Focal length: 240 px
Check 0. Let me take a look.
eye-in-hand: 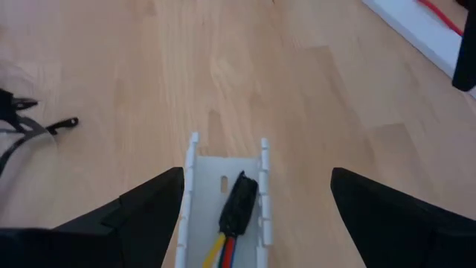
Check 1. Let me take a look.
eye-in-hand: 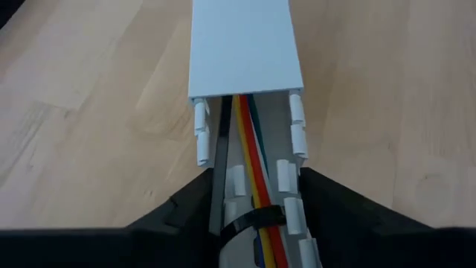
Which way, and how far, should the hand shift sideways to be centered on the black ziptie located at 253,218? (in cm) left 0.5
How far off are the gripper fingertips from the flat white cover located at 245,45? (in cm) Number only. 5.8
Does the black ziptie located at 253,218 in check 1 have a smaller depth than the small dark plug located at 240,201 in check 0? Yes.
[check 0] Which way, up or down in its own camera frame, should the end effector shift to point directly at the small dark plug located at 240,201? down
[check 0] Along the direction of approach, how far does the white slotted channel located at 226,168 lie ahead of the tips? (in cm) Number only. 6.8
